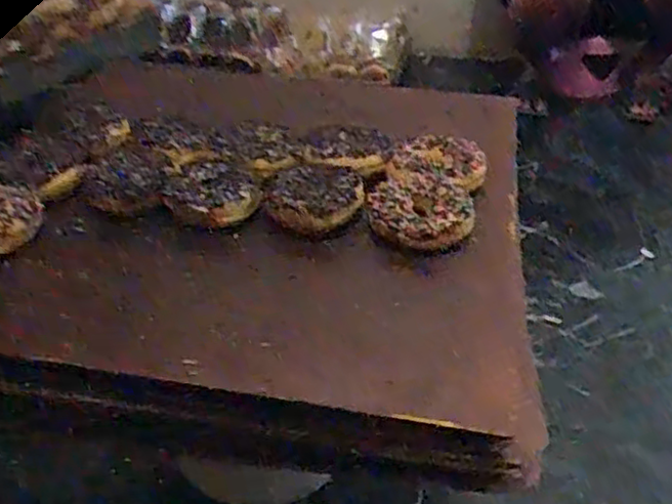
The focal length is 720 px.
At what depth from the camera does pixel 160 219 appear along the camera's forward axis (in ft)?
2.426

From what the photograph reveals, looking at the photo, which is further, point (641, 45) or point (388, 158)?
point (641, 45)

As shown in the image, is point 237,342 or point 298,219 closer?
point 298,219

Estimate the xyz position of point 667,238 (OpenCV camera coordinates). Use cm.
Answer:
(71.8, -3.0, 157.6)

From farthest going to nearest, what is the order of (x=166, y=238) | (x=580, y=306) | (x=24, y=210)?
(x=580, y=306) > (x=166, y=238) > (x=24, y=210)

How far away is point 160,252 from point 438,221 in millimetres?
302

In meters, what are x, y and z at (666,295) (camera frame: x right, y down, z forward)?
(0.614, 0.081, 1.353)

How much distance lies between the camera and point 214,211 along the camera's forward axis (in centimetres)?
70.5

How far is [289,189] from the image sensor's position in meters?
0.733

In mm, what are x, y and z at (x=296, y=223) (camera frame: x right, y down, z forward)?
(-39, -28, 708)

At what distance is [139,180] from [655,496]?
81.9cm

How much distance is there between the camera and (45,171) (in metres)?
0.770

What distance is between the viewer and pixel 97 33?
1.299 meters

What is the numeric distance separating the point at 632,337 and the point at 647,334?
0.029 metres

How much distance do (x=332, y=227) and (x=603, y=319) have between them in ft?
2.655

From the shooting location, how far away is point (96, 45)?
1298 mm

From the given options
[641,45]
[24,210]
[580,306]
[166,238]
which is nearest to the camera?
[24,210]

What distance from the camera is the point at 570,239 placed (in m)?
1.522

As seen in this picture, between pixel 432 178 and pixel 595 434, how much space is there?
0.617 metres

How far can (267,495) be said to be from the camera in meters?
0.848

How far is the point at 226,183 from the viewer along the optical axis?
72.6 cm

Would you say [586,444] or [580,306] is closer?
[586,444]

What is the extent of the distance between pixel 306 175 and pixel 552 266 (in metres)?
0.860
